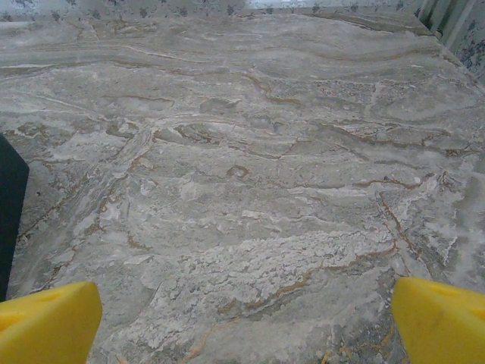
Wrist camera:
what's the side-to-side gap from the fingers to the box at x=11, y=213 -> left by 143 millimetres
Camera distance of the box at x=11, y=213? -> 180 millimetres
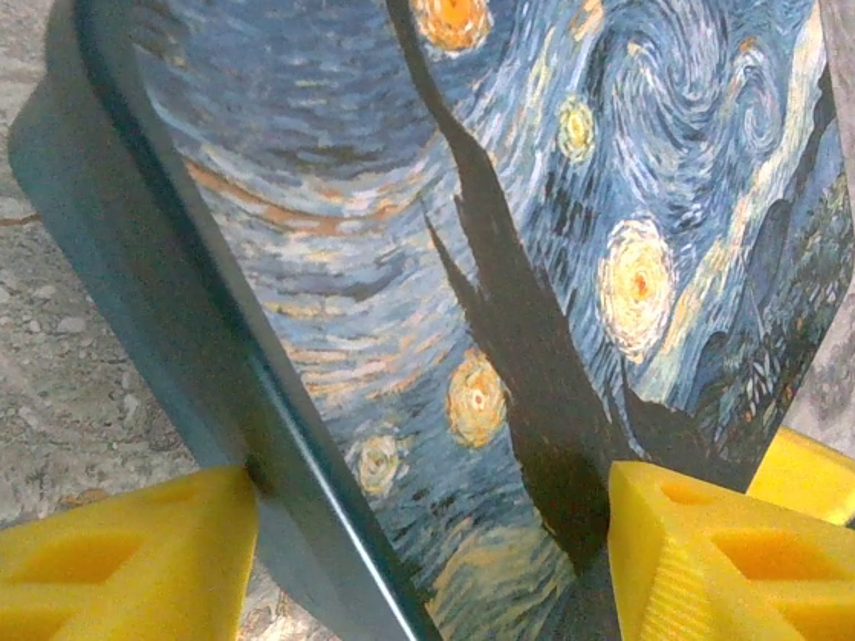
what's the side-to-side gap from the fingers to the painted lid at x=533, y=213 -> right by 14 millimetres
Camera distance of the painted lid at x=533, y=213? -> 78 millimetres
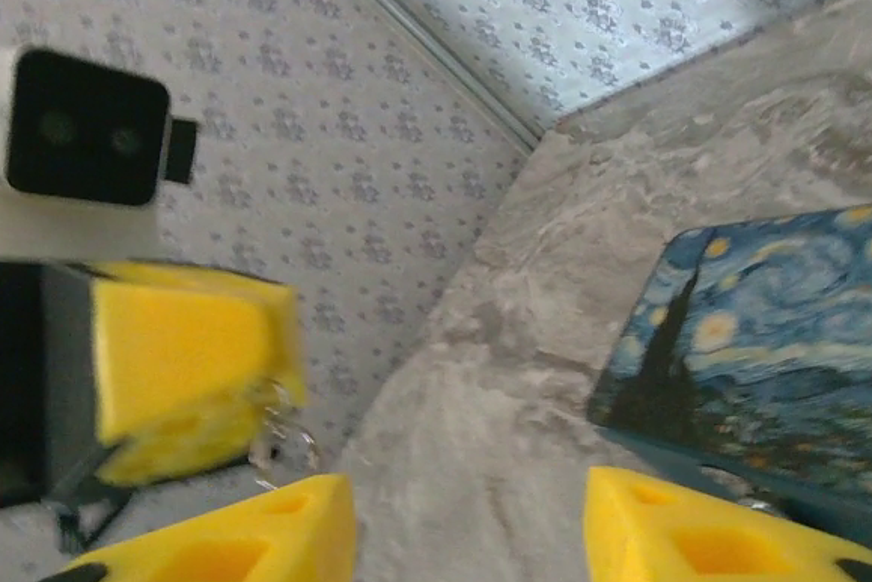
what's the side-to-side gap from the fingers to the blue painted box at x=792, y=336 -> right by 135 millimetres
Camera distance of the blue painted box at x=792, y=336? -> 240 millimetres
